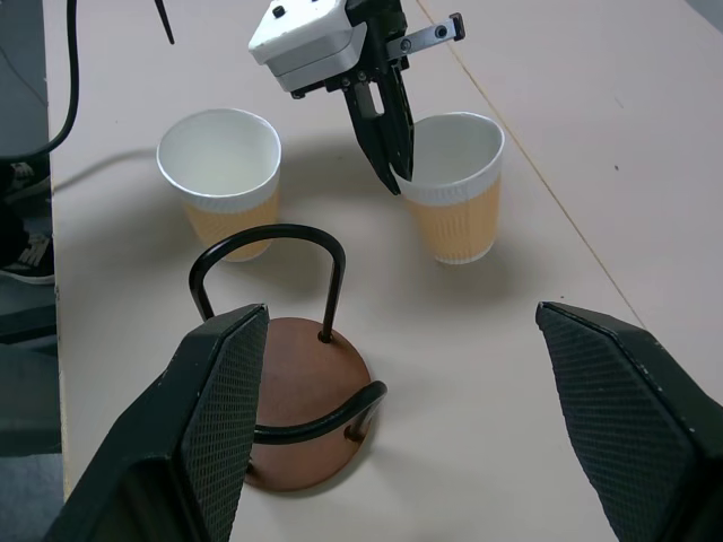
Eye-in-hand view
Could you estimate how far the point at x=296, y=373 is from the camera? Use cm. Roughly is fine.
I'd estimate 29 cm.
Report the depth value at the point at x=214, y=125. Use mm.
It's 287 mm away.
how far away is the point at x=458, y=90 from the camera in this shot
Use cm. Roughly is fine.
Somewhere near 45 cm.
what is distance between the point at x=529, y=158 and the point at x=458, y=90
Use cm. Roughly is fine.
Around 10 cm, point to point.
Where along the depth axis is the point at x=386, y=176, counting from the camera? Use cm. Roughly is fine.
Estimated at 30 cm.
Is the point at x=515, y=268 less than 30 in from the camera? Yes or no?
yes
